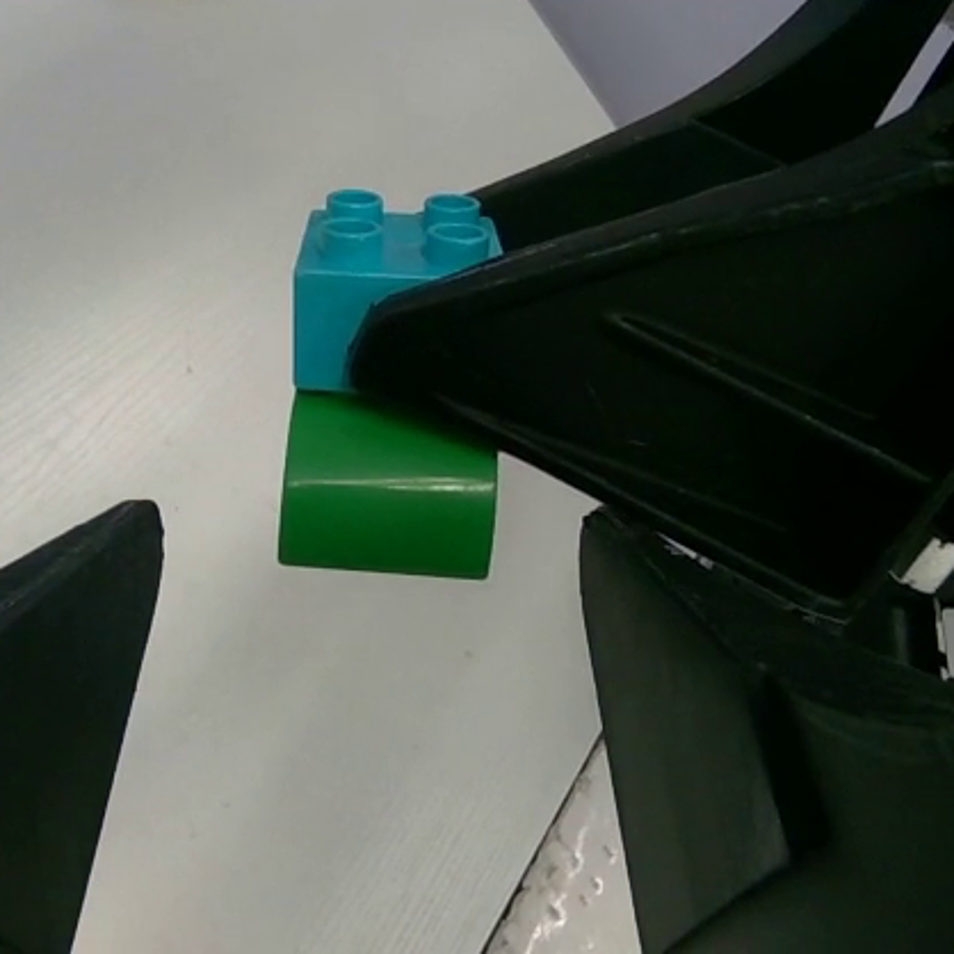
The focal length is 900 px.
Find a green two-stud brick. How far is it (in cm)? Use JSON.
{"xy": [389, 496], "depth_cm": 12.7}
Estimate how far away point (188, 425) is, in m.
0.391
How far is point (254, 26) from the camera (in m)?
0.471
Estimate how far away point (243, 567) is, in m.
0.388
